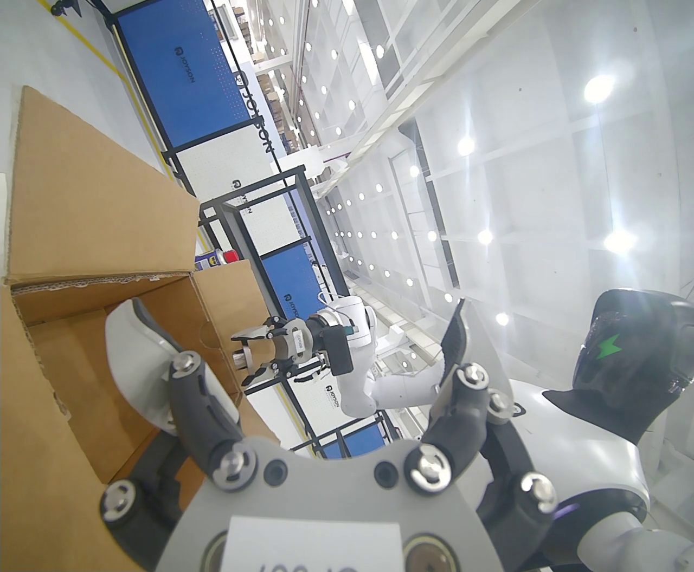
Which of pixel (503, 315) and pixel (200, 157) is the camera farther from? Answer in JSON.

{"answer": "pixel (503, 315)"}

I'd like the distance from the camera to pixel (375, 66). I need it in centimetres. Answer in JSON.

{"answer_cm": 570}

Where along the depth axis is pixel (209, 151), counting from the camera (centimetres)? Answer in JSON.

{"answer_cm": 269}

Estimate the real-world distance between pixel (503, 315) and pixel (339, 194). I need it in centimetres. Answer in JSON.

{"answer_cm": 613}

How far off is pixel (339, 194) from whoever took this picture (centimetres)? Answer in JSON.

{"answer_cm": 883}

